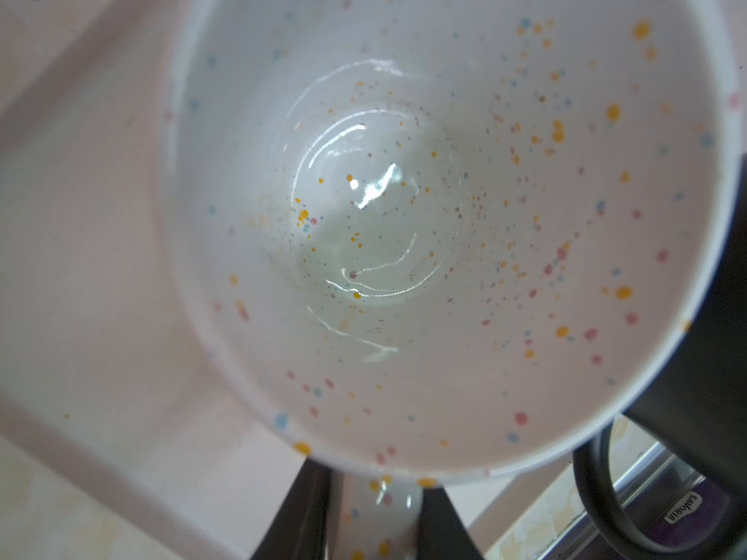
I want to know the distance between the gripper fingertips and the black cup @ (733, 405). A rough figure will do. 9 cm
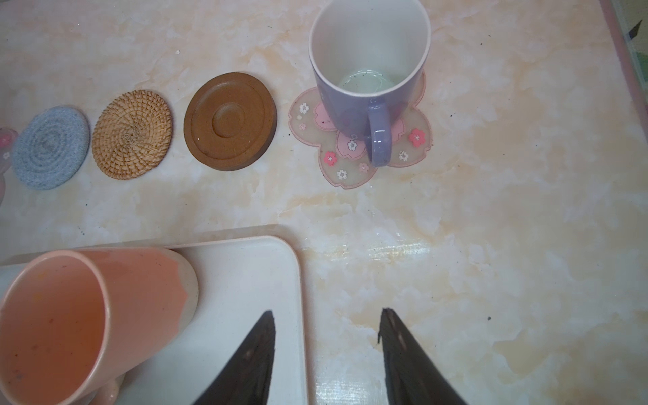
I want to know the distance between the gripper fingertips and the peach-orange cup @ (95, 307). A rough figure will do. 24 cm
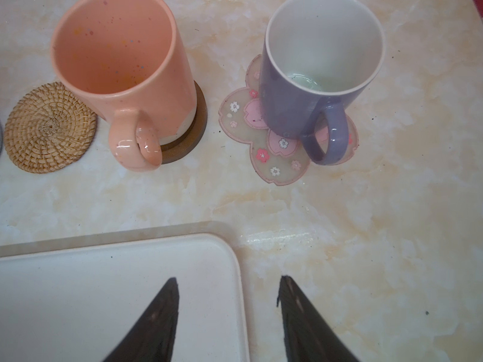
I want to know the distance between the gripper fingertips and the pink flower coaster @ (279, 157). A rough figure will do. 16 cm
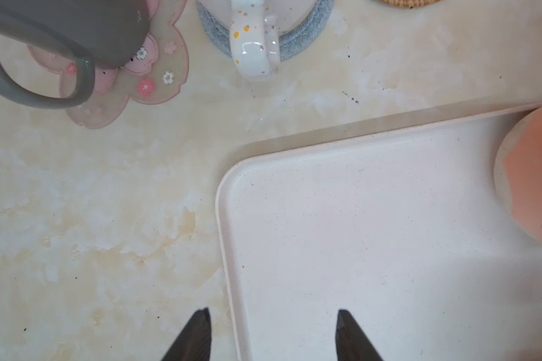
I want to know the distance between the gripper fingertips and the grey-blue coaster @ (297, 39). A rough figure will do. 18 cm
